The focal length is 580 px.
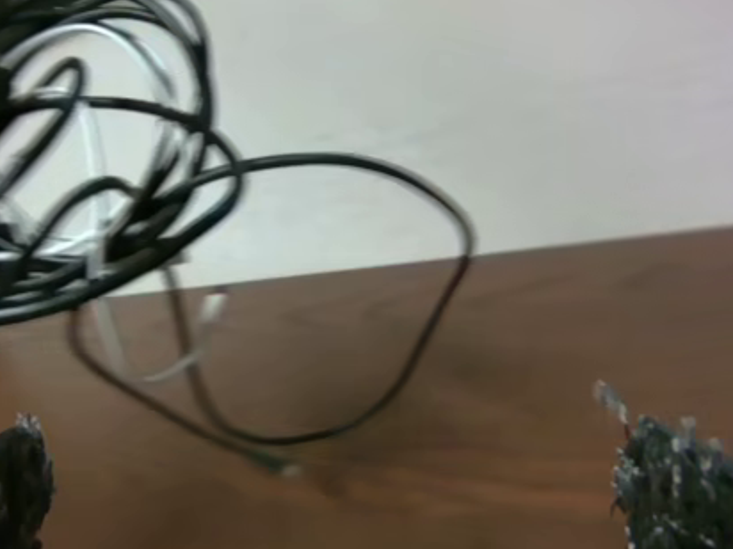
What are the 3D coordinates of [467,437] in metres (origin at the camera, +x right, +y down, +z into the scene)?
(0.065, 0.107, 0.383)

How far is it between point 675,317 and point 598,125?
198 mm

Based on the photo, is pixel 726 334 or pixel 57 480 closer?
pixel 726 334

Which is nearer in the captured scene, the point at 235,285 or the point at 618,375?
the point at 618,375

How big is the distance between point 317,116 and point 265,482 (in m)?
0.388

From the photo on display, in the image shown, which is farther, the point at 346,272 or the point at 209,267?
the point at 209,267

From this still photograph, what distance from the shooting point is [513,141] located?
0.574 meters

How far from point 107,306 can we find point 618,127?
676 millimetres

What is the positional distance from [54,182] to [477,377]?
0.659 metres

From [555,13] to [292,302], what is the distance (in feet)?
1.255

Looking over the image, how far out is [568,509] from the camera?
0.316m

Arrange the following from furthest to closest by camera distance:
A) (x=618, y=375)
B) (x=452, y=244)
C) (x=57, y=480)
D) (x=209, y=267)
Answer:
1. (x=209, y=267)
2. (x=452, y=244)
3. (x=57, y=480)
4. (x=618, y=375)

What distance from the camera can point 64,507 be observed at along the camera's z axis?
1.383 ft

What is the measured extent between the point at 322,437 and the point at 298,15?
0.416 meters

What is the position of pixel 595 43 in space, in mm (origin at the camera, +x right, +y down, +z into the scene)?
(198, -202, 518)

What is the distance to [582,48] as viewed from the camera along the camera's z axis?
0.523m

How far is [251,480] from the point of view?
1.308ft

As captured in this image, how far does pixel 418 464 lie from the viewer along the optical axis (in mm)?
372

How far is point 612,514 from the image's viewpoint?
0.308 meters

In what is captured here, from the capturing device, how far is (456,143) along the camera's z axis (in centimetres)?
59.0

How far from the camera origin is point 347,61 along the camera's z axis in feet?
1.920

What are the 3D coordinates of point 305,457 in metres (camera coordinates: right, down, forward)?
(-0.044, 0.130, 0.406)

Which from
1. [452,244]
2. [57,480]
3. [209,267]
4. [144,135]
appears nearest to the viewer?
[57,480]
